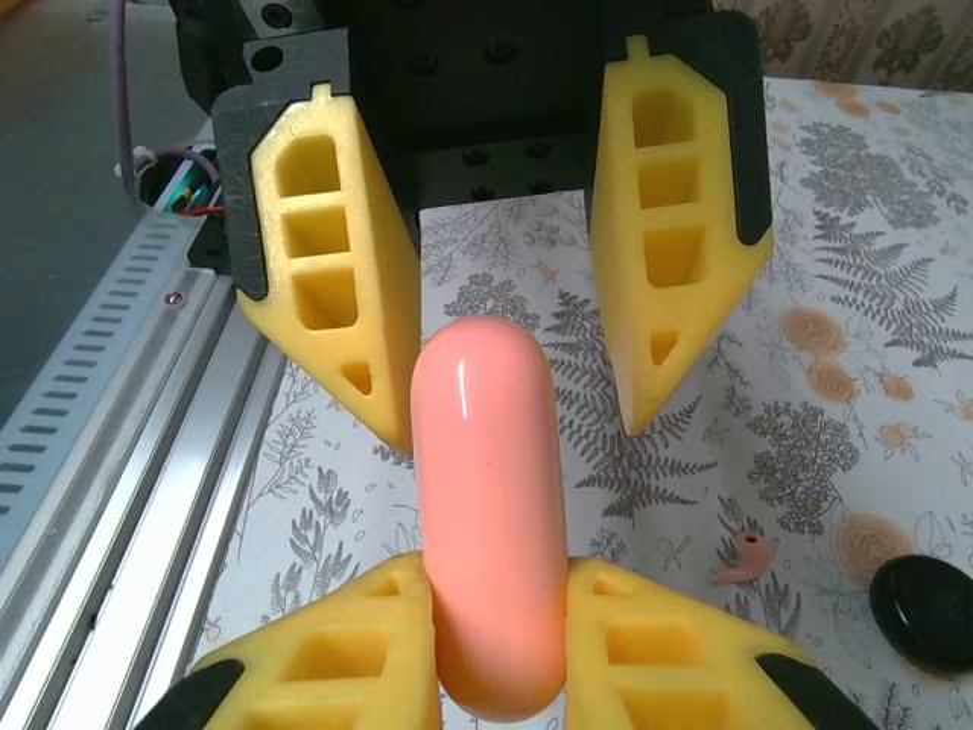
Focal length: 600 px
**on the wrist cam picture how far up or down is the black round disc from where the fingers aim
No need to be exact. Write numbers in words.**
down one hundred twenty-six millimetres

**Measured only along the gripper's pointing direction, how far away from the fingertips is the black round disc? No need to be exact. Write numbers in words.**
one hundred sixteen millimetres

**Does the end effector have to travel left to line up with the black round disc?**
no

